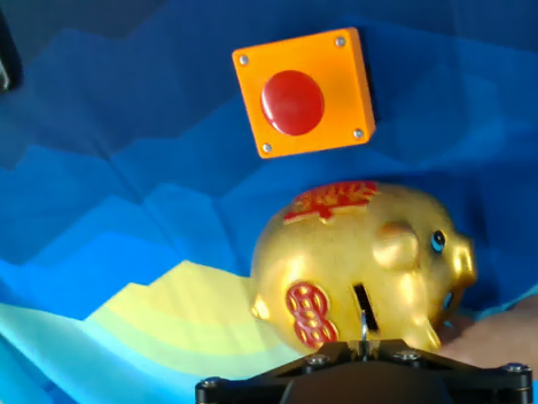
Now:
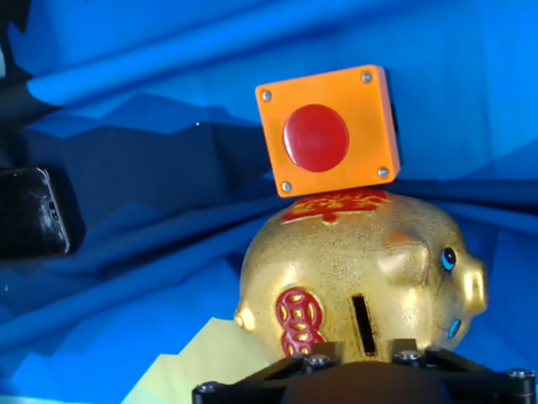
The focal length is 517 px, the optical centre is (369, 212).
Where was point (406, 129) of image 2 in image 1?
out of view
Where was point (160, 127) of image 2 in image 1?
out of view
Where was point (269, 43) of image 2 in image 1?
out of view
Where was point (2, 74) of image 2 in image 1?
out of view
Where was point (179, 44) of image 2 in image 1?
out of view
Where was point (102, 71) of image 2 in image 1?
out of view
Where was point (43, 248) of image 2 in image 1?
out of view
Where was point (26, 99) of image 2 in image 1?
out of view
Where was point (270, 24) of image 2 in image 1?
out of view
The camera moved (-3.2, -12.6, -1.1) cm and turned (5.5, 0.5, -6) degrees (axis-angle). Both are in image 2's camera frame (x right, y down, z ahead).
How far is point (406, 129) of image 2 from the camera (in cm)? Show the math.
Same point in image 1: out of view, so can't triangulate
Depth by eye ≈ 37.9 cm
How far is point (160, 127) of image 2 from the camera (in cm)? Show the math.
Same point in image 1: out of view, so can't triangulate
Depth by eye ≈ 41.2 cm
